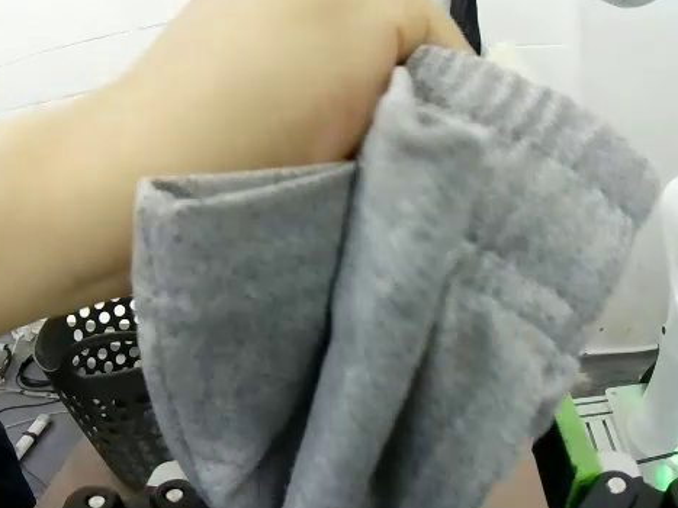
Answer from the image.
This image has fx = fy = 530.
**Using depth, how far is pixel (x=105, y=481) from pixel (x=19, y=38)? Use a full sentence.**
The distance from pixel (x=105, y=481) to pixel (x=19, y=38) is 6.0ft.

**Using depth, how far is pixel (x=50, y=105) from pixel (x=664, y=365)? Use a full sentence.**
The distance from pixel (x=50, y=105) to pixel (x=664, y=365) is 6.7ft.

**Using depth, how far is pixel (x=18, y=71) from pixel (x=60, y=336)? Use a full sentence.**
The distance from pixel (x=18, y=71) to pixel (x=60, y=336) is 5.6ft.

